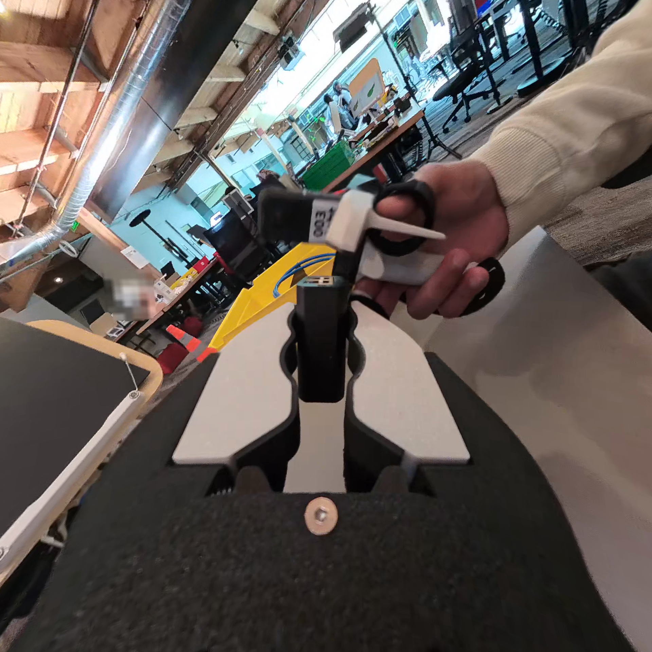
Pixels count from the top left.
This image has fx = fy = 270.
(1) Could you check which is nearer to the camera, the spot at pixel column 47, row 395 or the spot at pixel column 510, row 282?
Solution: spot at pixel column 510, row 282
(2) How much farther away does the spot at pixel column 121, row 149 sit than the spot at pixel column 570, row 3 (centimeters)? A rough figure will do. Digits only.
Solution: 185
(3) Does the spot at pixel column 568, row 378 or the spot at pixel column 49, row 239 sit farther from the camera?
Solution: spot at pixel column 49, row 239
